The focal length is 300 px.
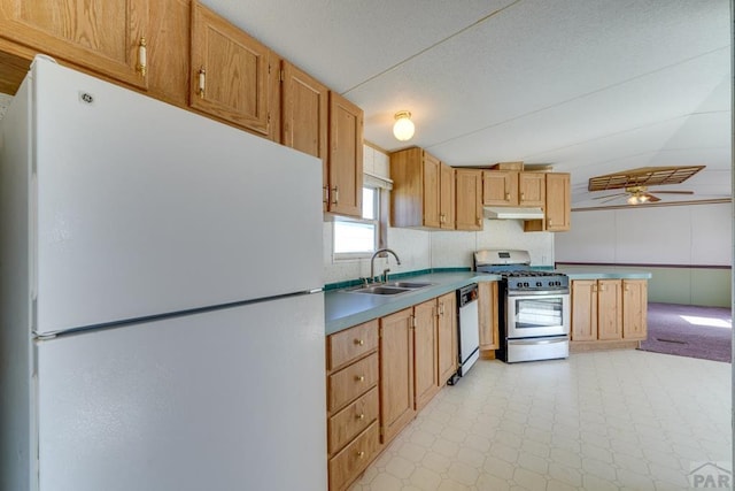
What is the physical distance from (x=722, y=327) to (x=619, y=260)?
100 inches

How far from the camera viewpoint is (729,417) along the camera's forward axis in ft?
6.98

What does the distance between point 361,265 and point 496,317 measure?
5.74ft

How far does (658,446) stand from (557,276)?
178 centimetres

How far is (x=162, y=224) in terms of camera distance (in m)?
0.69

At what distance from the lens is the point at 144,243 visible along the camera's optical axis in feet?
2.16

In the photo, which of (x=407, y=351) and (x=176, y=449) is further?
(x=407, y=351)

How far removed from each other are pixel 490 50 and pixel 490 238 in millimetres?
2831

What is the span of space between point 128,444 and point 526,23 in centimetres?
209

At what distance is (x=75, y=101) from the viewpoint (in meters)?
0.58

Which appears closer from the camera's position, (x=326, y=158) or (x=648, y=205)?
(x=326, y=158)

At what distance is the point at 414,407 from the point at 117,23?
241 centimetres

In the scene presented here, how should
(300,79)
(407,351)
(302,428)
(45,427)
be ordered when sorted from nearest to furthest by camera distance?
(45,427) → (302,428) → (300,79) → (407,351)

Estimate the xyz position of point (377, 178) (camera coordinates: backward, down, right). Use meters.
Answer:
(-2.88, -0.63, 0.09)

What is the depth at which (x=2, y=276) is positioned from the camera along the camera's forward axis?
27.2 inches

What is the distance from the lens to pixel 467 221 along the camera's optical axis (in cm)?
362

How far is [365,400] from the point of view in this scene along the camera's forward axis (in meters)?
1.59

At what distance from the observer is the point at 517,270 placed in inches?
154

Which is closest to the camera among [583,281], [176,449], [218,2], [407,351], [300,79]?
[176,449]

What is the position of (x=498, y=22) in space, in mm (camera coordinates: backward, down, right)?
(-1438, -1051, 620)

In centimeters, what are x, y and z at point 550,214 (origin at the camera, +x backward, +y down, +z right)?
(-386, -39, 232)

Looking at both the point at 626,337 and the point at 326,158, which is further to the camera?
the point at 626,337

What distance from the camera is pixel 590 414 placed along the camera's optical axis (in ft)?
7.32
